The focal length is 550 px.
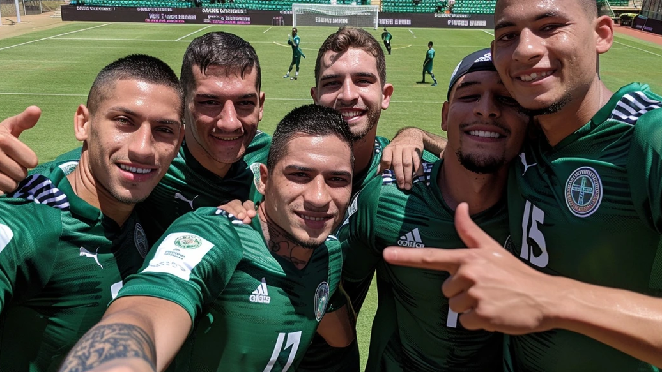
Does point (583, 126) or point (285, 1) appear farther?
point (285, 1)

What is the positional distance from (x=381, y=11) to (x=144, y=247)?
41.6m

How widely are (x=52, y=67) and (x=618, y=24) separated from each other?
3832 centimetres

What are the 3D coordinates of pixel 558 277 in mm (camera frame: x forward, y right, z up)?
(1748, 726, -293)

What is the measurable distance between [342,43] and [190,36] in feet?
90.9

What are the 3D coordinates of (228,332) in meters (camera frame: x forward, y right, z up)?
(2.69, -0.49, -0.70)

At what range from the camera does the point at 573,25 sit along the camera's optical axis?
2.50 m

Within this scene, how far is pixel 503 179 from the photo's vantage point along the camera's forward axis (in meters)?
3.04

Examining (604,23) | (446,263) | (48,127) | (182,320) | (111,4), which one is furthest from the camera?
(111,4)

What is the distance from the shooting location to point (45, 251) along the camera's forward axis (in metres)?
2.51

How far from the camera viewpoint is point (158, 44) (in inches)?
1028

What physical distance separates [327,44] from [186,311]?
2.65 meters

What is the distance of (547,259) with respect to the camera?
260 cm

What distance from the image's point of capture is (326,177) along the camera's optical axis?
9.32 ft

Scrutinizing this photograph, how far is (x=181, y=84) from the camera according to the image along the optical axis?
3.48 meters

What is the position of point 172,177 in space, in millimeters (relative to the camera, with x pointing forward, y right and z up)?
(3792, -1080, 62)

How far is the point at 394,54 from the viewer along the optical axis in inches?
1024

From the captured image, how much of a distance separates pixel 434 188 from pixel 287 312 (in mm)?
1080

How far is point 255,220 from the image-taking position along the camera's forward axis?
2.93m

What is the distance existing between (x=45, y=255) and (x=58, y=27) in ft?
117

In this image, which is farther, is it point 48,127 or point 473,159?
point 48,127

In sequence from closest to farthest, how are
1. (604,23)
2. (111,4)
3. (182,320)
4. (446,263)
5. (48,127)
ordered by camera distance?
1. (446,263)
2. (182,320)
3. (604,23)
4. (48,127)
5. (111,4)

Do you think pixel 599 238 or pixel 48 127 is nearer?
pixel 599 238
